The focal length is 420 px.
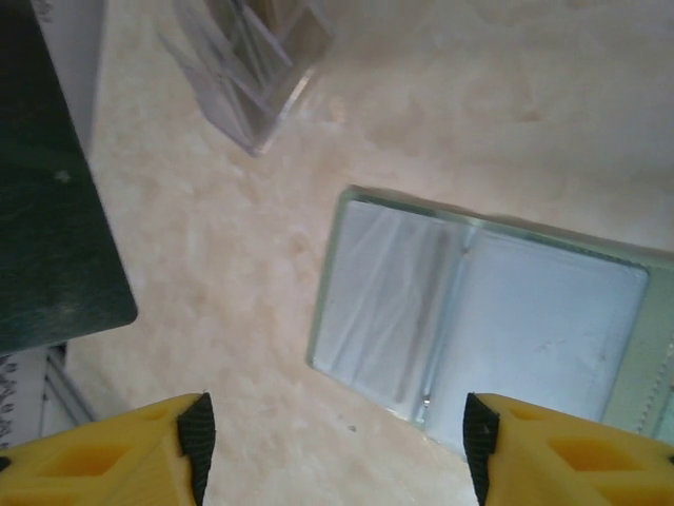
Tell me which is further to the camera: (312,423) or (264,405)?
(264,405)

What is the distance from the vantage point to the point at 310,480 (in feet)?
0.81

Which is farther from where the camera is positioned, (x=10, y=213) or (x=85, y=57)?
(x=85, y=57)

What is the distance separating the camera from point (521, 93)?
172mm

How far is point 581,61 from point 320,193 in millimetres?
141

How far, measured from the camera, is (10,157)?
7.7cm

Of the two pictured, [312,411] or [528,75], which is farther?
[312,411]

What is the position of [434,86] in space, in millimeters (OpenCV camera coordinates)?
(47, -82, 198)

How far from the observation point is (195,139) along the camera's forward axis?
13.15 inches

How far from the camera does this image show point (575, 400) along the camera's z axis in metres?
0.15

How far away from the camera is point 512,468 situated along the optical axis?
0.07 meters

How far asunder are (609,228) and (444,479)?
0.432ft

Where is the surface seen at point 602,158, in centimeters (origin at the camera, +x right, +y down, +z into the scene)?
(9.9, -3.7, 15.3)

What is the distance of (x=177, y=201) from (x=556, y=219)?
0.29 meters

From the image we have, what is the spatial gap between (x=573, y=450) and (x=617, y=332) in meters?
0.10

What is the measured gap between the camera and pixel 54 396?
0.55 m

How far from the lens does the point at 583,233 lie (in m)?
0.16
